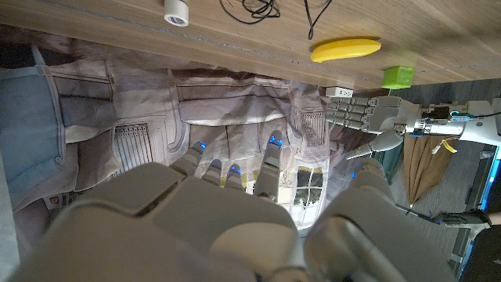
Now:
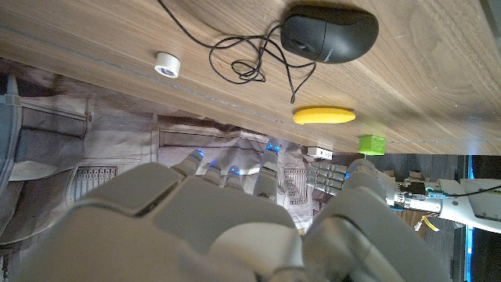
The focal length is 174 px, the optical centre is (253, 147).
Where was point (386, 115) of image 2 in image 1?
[418, 40]
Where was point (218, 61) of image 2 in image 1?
[228, 0]
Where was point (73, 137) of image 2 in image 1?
[103, 100]
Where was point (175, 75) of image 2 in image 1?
[185, 23]
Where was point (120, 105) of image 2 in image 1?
[135, 63]
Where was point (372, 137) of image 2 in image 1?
[399, 68]
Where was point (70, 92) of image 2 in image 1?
[87, 55]
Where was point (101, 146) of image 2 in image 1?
[129, 107]
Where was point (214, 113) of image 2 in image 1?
[226, 61]
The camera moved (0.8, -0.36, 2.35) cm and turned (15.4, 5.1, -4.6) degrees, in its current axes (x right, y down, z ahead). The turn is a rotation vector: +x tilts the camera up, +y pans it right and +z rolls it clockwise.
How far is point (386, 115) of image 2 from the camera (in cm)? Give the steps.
In image 1: (418, 40)
Lens distortion: small, but non-square pixels can throw off triangulation
Estimated depth ≈ 41.6 cm
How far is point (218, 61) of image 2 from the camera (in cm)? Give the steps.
In image 1: (228, 0)
Lens distortion: small, but non-square pixels can throw off triangulation
Estimated depth ≈ 31.5 cm
